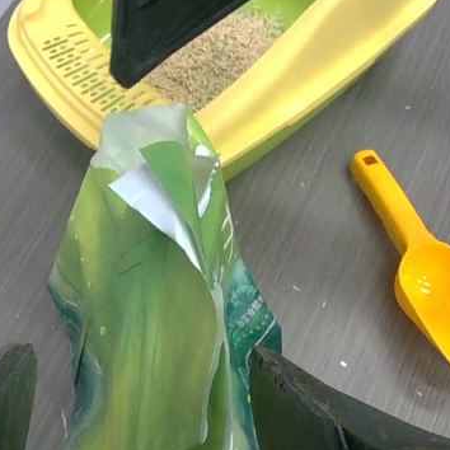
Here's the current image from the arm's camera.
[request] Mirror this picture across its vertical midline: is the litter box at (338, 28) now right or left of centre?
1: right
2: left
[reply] 2
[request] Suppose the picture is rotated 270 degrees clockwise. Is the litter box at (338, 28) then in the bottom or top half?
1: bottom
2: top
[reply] 2
